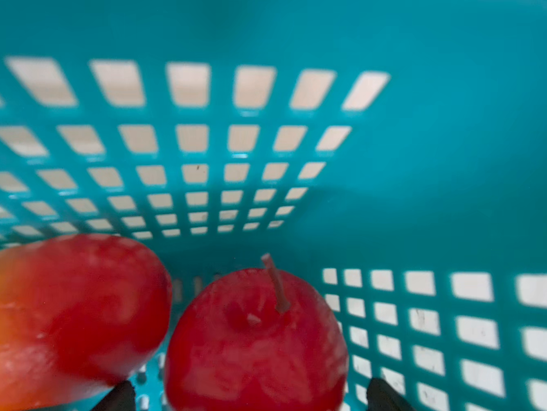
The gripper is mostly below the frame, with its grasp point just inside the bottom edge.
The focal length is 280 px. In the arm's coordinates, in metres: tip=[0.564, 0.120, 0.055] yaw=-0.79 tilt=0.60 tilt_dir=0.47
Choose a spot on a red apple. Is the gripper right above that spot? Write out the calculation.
Red apple: pixel (257, 340)
Where the gripper would land: (248, 396)
Gap right in the image: about -0.001 m
Gap up in the image: about 0.022 m
Image right, in the arm's axes = (cos(yaw), sin(yaw)) = (cos(-0.79), sin(-0.79)) = (0.704, -0.710)
Image up, in the arm's axes = (-sin(yaw), cos(yaw)) = (0.710, 0.704)
Move = gap right * image right + gap up * image up = -0.001 * (0.704, -0.710) + 0.022 * (0.710, 0.704) = (0.015, 0.016) m
Goal = tip + move = (0.564, 0.120) + (0.015, 0.016) = (0.579, 0.136) m
Distance to move = sqrt(0.015^2 + 0.016^2) = 0.022 m
Lined up (within 0.02 m)? 0.022 >= 0.02, so no
